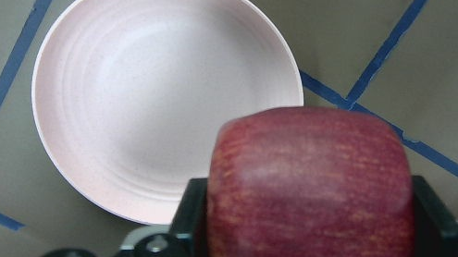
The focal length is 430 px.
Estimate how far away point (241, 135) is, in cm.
14.2
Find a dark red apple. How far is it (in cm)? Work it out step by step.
Pixel: (310, 223)
Edge pixels: (207, 212), (412, 212)
Span in pixels = 412 − 207 = 205 px
Physical span ≈ 6.3 cm
Distance from the camera = focal length × physical span / span in pixels = 430 × 6.3 / 205 = 13.2 cm
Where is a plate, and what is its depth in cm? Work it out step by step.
Pixel: (160, 56)
Edge pixels: (57, 168), (247, 0)
Span in pixels = √((247 − 57)² + (168 − 0)²) = 254 px
Physical span ≈ 19.2 cm
Distance from the camera = focal length × physical span / span in pixels = 430 × 19.2 / 254 = 32.5 cm
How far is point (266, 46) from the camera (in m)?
0.32
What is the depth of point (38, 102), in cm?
31.4
